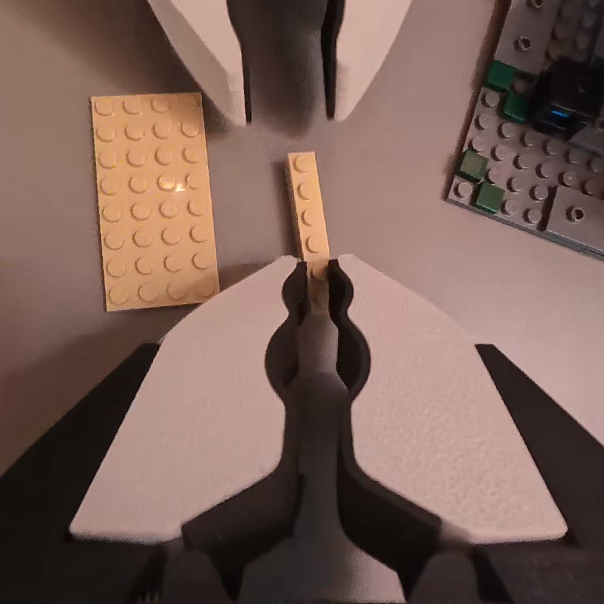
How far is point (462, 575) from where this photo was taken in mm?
58

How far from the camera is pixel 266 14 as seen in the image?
16.1cm

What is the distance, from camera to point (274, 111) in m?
0.16

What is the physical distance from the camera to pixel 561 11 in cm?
16.5

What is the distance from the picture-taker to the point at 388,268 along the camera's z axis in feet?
0.52

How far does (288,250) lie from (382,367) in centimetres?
7.3

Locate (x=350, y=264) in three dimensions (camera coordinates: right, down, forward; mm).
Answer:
(12, -9, 120)

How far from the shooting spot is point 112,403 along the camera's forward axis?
3.31 inches

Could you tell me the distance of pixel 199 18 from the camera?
0.12 metres

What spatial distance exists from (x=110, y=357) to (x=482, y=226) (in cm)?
12.2

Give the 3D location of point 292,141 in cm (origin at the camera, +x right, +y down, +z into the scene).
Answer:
(-0.2, -5.1, 15.8)

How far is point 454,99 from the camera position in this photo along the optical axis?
0.16 metres

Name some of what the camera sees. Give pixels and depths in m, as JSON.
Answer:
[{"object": "narrow tan strip", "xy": [308, 208], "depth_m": 0.148}]

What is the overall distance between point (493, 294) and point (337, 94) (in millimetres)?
79
